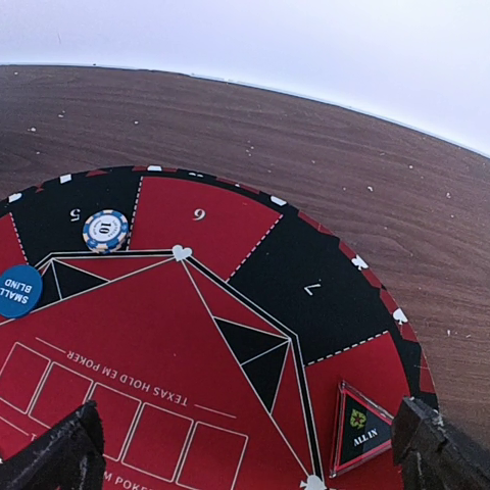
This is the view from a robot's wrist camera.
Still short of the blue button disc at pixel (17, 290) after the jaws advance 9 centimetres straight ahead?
Yes.
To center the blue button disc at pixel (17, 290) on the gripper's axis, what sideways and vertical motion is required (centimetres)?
18.7 centimetres left, 4.4 centimetres down.
